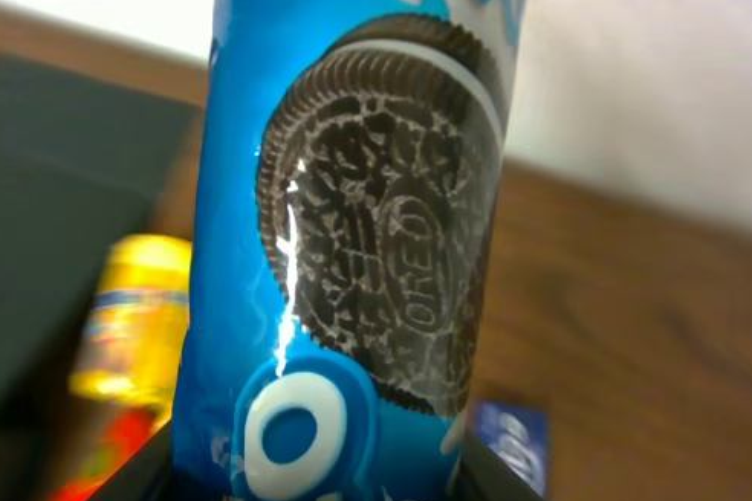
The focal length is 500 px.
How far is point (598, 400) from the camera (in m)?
0.296
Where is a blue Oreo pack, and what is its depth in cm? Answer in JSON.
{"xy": [356, 116], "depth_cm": 6.2}
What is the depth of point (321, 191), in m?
0.062
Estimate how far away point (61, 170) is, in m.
0.352
